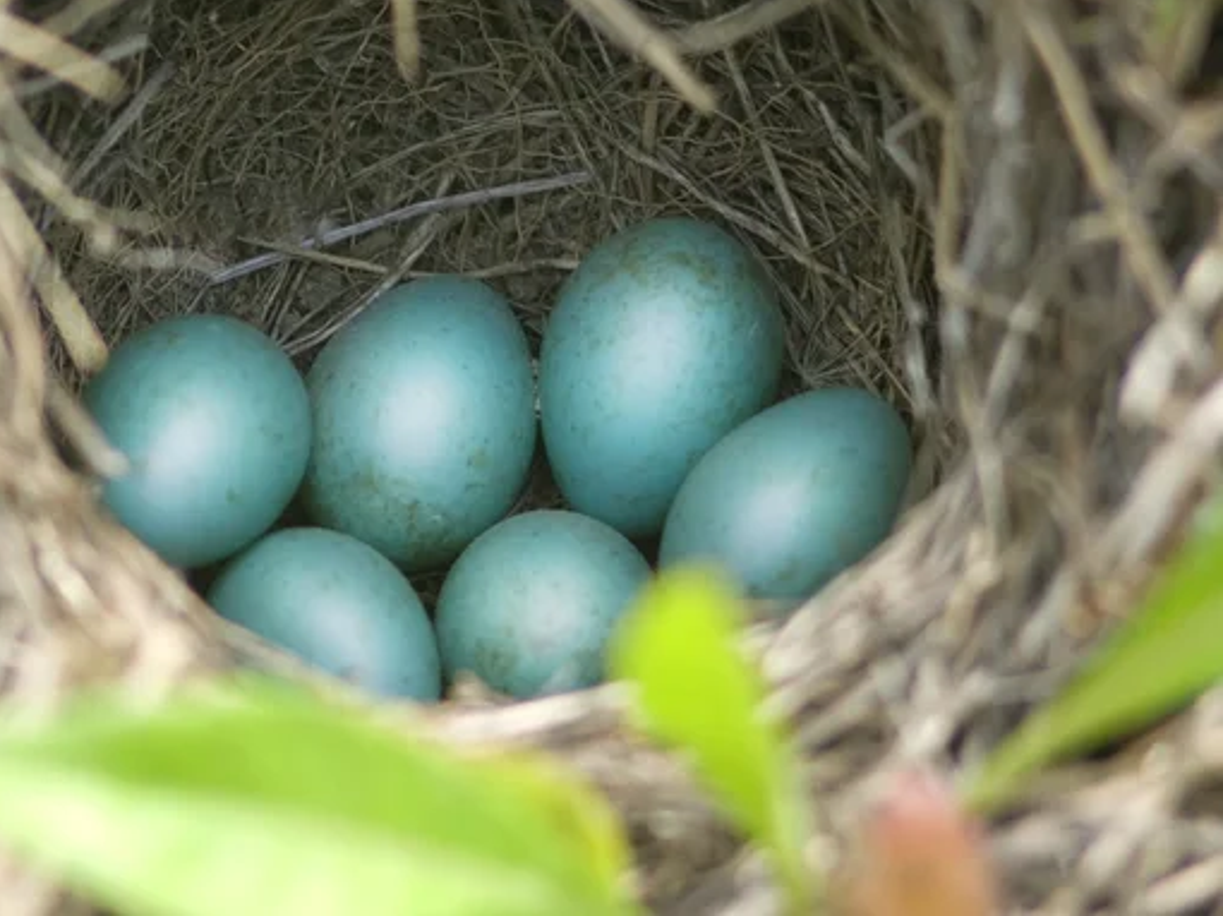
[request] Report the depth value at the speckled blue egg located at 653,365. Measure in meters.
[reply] 0.171
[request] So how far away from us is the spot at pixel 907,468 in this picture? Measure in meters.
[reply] 0.160
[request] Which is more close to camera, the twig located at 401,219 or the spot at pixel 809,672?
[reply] spot at pixel 809,672
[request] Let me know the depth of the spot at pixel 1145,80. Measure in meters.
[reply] 0.132
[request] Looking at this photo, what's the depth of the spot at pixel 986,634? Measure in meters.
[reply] 0.135
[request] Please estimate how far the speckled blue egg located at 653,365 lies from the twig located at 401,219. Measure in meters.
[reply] 0.029
